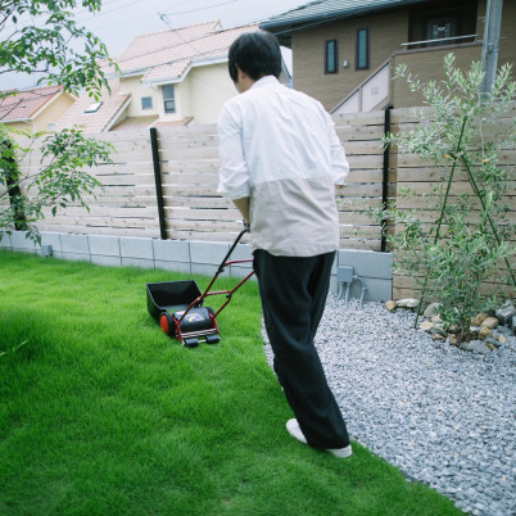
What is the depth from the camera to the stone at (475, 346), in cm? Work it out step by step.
Edge pixels: (460, 344), (490, 350)
Actual span across the line of sight ≈ 23.0 cm
Span in pixels = √((490 − 460)² + (350 − 344)²) = 31 px
Focal length ≈ 440 px
Depth = focal length × actual span / span in pixels = 440 × 23.0 / 31 = 326.5 cm
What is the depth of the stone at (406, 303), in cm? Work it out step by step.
Edge pixels: (395, 303), (419, 304)
Actual span across the line of sight ≈ 21.2 cm
Span in pixels = √((419 − 395)² + (304 − 303)²) = 24 px
Depth = focal length × actual span / span in pixels = 440 × 21.2 / 24 = 388.7 cm
